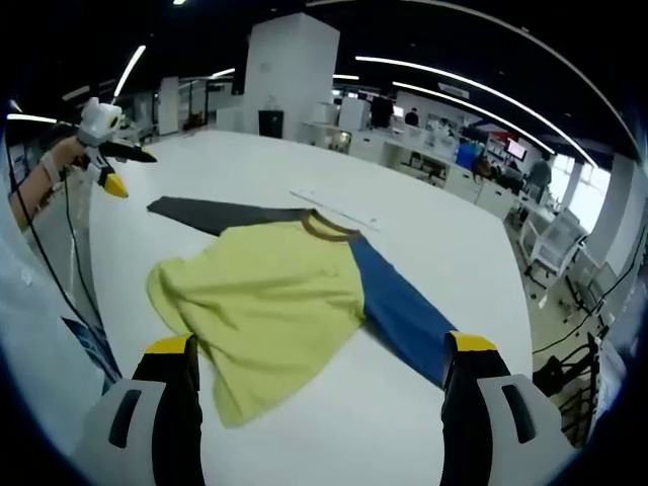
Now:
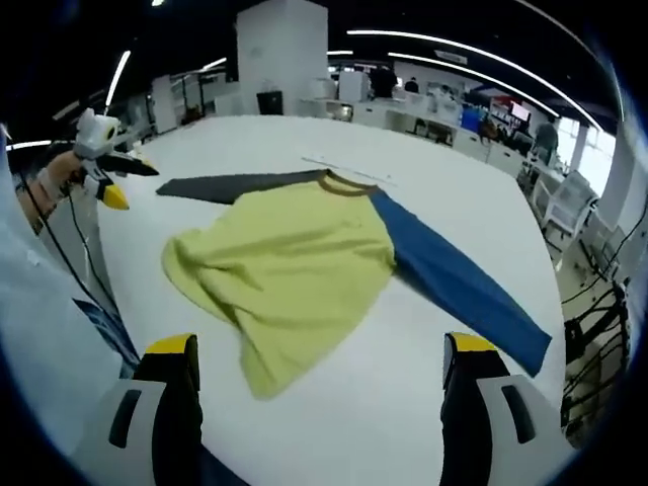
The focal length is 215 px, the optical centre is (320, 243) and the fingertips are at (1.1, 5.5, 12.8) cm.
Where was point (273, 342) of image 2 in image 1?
[243, 381]
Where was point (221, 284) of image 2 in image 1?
[199, 320]
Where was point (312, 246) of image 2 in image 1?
[288, 292]
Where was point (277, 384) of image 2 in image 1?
[244, 417]
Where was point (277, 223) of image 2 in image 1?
[258, 264]
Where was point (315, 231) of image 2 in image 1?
[292, 277]
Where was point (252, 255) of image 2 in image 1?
[231, 295]
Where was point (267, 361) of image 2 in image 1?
[237, 397]
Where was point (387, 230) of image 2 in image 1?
[361, 280]
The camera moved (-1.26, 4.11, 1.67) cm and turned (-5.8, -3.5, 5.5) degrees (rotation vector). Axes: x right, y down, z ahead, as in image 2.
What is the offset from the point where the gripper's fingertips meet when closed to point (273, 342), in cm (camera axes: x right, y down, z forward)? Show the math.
Same point in image 1: (243, 381)
Lens distortion: too large to triangulate
Estimated depth ≈ 20.1 cm
Right of the camera ≈ -4.8 cm
Down from the camera ≈ 10.3 cm
From the fingertips = (right, down, depth) - fingertips = (-4.8, 10.3, 20.1) - (1.1, 5.5, 12.8) = (-5.9, 4.8, 7.3) cm
Would the fingertips close on that exact spot? no
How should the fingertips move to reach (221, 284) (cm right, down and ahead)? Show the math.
Same point in image 1: (199, 320)
Lens distortion: too large to triangulate
Estimated depth ≈ 24.2 cm
Right of the camera ≈ -12.3 cm
Down from the camera ≈ 5.1 cm
From the fingertips = (right, down, depth) - fingertips = (-12.3, 5.1, 24.2) - (1.1, 5.5, 12.8) = (-13.4, -0.4, 11.4) cm
Would the fingertips close on that exact spot? no
